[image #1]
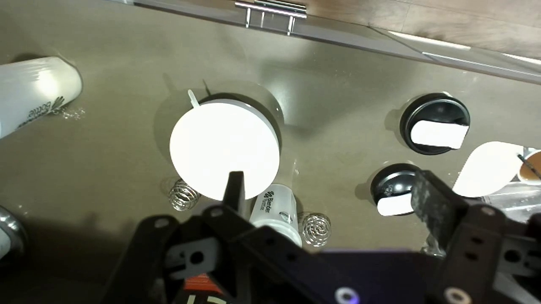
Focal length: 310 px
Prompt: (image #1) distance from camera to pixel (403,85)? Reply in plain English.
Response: About 459 mm from the camera.

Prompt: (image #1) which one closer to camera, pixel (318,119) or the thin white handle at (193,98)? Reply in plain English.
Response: The closer one is the thin white handle at (193,98).

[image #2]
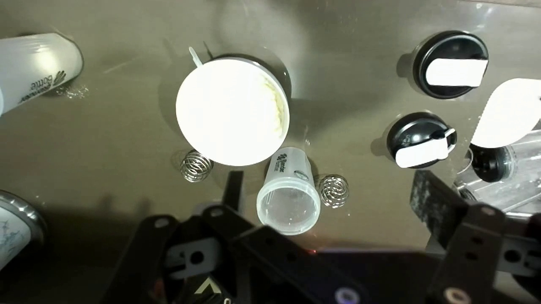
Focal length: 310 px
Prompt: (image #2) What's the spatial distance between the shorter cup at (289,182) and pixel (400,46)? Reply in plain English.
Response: I get 253 mm.

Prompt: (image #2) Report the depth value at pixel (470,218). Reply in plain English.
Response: Looks like 112 mm.

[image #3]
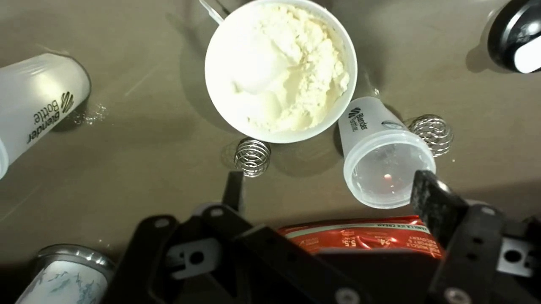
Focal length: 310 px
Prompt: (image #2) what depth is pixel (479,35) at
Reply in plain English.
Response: Depth: 433 mm.

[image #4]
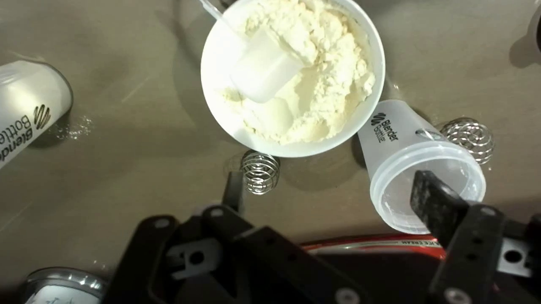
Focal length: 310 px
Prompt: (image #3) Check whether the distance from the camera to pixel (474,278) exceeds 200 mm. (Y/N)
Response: N.

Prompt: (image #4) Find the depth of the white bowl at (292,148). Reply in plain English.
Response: The depth is 331 mm.

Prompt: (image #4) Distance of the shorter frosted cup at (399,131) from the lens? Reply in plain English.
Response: Looks like 285 mm.

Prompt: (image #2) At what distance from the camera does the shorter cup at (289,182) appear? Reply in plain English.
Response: Approximately 419 mm.

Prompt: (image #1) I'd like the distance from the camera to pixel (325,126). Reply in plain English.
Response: I'd say 498 mm.

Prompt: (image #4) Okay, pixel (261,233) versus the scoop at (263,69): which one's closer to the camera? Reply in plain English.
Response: I'd say pixel (261,233).

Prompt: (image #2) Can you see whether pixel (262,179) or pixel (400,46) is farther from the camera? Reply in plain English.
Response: Pixel (262,179) is the more distant one.

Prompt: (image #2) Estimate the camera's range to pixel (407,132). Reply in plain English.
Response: I'd say 482 mm.

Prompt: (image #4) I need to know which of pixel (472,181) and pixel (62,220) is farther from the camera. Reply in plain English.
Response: Pixel (62,220) is deeper.

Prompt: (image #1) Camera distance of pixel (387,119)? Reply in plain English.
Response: That's 485 mm.

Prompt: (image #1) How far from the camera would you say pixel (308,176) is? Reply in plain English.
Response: About 542 mm.

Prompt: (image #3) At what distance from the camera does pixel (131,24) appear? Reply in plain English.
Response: Its depth is about 378 mm.

